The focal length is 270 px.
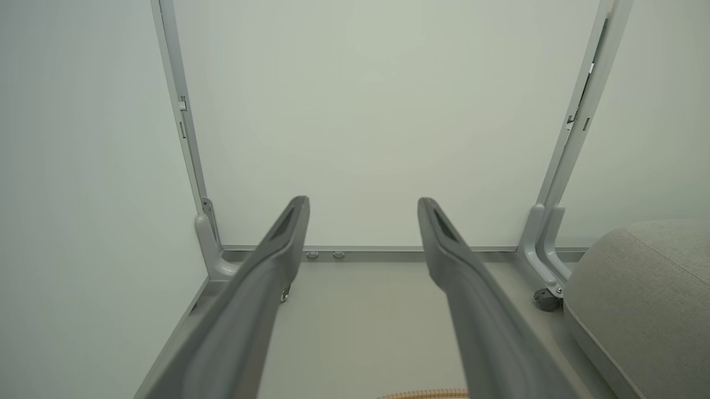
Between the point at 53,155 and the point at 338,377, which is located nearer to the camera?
the point at 53,155

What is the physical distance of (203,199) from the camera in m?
0.69

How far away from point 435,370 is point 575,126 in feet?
2.23

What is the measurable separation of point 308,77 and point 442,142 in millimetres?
353

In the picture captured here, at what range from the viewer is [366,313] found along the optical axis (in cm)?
67.6

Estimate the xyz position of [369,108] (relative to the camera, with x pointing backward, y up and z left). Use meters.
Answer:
(-0.630, 0.194, -0.031)

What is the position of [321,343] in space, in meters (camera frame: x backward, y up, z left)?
(-0.598, -0.334, 0.075)

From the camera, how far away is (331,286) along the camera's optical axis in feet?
2.47

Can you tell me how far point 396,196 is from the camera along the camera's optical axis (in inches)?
28.97

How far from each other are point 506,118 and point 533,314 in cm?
50.3

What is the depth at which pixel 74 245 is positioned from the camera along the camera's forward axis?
313 mm

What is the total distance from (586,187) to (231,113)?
0.95m

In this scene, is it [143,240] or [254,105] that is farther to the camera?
[254,105]

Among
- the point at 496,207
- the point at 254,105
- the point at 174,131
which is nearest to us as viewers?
the point at 174,131

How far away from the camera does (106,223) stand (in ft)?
1.18

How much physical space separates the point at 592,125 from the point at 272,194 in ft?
2.75

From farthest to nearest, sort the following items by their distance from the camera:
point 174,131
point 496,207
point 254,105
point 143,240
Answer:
point 496,207
point 254,105
point 174,131
point 143,240

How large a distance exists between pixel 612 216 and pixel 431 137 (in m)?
0.64

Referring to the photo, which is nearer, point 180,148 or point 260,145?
point 180,148

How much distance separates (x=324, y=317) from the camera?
662mm

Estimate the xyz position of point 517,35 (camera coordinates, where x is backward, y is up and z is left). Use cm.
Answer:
(-58.3, 34.4, -35.1)

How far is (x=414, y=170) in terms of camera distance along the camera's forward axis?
70.6 centimetres

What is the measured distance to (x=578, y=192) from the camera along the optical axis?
2.487 ft
